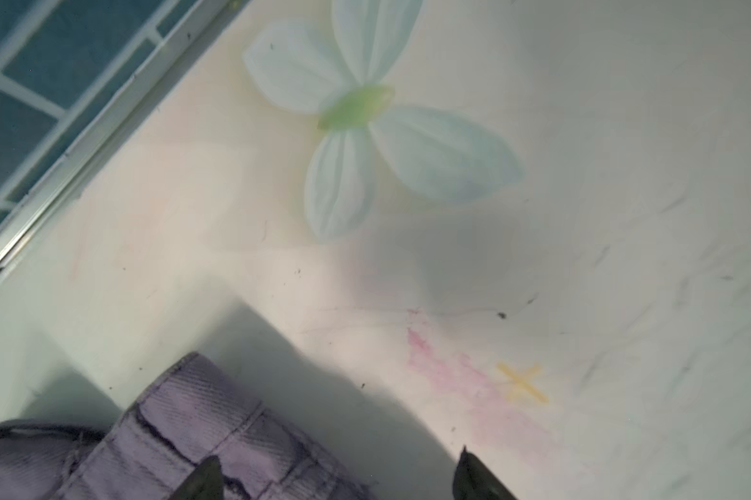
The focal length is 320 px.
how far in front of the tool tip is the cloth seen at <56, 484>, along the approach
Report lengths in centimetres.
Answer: ~1.3 cm
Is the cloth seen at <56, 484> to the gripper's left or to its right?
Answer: left
